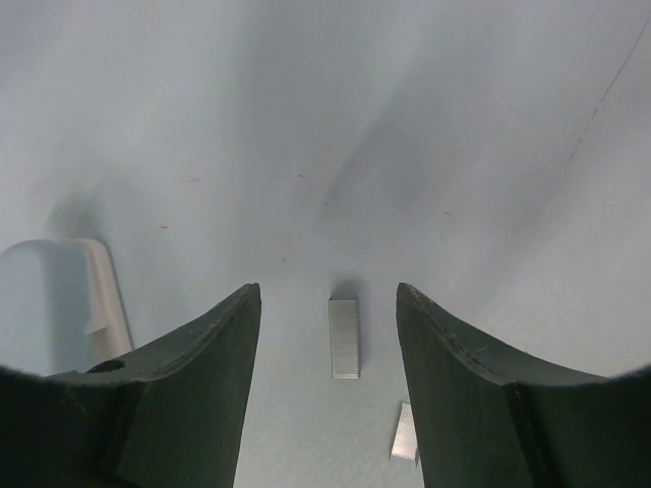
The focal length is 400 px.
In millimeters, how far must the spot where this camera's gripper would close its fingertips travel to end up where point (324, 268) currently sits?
35

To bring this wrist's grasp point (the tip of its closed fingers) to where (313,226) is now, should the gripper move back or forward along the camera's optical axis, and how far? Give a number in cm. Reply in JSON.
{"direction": "forward", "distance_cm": 3.3}

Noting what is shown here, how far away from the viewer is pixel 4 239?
206 millimetres

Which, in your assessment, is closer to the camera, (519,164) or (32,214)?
(519,164)

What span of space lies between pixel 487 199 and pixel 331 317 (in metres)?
0.087

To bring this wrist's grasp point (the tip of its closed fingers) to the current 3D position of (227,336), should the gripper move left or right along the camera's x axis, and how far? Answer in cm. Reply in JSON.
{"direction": "left", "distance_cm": 2.5}

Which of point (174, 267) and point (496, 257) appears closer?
point (496, 257)

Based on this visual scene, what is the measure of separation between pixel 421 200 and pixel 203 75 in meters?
0.115

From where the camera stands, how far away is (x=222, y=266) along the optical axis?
191 millimetres

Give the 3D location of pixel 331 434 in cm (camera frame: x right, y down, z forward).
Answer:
(0.0, 9.0, 19.1)

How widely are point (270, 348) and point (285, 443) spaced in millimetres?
49

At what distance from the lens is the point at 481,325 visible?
17.6 cm

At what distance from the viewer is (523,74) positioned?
0.165m

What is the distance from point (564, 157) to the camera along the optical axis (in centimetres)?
16.5

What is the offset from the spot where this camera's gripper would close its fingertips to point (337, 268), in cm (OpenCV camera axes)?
(0.4, -0.7, 3.4)

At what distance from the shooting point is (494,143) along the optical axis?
6.64 inches

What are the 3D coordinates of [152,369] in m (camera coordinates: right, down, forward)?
(-0.032, 0.022, 0.071)

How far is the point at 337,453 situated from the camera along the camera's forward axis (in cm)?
19.1

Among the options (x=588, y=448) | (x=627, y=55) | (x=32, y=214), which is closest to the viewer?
(x=588, y=448)

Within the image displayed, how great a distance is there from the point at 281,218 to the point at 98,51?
121 millimetres

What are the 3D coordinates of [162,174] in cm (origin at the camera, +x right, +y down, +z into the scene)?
(-8.1, -3.5, 19.1)

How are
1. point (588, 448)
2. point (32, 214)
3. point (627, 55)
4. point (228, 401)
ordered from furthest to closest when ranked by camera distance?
1. point (32, 214)
2. point (627, 55)
3. point (228, 401)
4. point (588, 448)

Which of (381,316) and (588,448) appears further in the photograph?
(381,316)

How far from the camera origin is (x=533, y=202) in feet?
0.554

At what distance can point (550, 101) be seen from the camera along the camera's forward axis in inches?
6.46

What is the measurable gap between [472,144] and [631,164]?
0.064m
